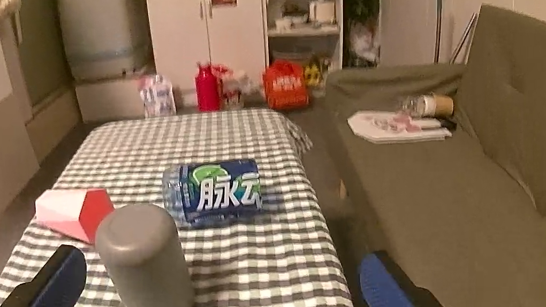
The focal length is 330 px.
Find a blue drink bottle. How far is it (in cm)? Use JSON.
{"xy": [214, 193], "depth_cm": 36.6}
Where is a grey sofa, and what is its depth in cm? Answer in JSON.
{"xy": [493, 201], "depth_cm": 62.3}
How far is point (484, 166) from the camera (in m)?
0.752
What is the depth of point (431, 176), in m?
0.751
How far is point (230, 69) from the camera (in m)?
2.000
